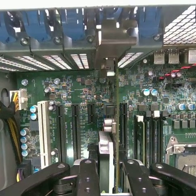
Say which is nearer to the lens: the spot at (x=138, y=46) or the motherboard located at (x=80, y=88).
spot at (x=138, y=46)
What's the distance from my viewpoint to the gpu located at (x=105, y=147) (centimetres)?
12.6
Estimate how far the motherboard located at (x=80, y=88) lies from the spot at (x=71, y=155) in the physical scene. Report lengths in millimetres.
91
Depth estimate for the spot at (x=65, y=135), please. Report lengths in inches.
8.3
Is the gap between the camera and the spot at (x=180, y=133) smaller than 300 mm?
Yes
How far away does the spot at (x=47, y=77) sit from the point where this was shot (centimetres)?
20.7
